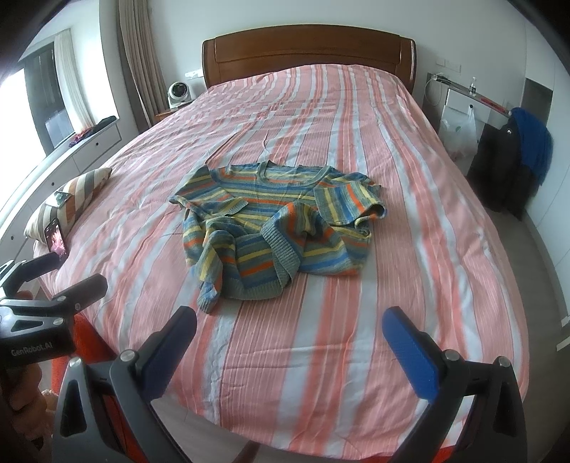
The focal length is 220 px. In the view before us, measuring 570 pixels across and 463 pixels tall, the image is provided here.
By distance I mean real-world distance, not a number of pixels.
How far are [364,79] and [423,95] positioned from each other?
673 millimetres

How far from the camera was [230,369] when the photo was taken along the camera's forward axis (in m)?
0.25

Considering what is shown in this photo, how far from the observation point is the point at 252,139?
0.67m

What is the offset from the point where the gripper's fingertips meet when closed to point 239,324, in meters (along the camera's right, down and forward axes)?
(-0.065, 0.072, 0.152)

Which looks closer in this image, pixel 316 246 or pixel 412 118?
pixel 316 246

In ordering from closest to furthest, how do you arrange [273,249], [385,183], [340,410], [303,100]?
[340,410]
[273,249]
[385,183]
[303,100]

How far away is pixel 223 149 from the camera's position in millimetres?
626

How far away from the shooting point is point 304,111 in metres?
0.89

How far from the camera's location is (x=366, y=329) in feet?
0.88

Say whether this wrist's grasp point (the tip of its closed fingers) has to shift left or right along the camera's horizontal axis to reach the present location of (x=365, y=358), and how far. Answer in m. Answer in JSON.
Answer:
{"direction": "right", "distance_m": 0.101}

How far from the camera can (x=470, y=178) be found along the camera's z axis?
1.32 m

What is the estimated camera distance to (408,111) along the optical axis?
95.1 centimetres

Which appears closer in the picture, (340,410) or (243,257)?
(340,410)

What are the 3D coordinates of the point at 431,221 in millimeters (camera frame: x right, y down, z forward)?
(305, -50, 390)

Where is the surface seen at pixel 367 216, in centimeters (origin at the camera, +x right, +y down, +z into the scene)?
(14.4, -5.2, 37.5)

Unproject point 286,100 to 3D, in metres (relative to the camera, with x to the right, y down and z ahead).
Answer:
(-0.004, -0.814, 1.044)

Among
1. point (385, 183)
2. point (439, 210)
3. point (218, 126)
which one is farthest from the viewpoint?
point (218, 126)

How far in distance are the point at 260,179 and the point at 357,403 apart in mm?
486

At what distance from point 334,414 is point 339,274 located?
0.20 metres

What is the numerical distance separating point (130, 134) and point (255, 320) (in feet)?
8.22

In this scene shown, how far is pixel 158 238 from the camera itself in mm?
391

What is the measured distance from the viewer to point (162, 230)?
0.41m

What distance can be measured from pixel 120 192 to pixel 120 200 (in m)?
0.06

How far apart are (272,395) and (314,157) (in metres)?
0.55

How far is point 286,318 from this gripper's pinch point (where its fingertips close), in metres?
0.17

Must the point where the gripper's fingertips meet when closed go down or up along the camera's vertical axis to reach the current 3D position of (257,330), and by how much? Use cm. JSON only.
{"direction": "down", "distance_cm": 7.6}

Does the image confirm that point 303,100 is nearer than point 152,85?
Yes
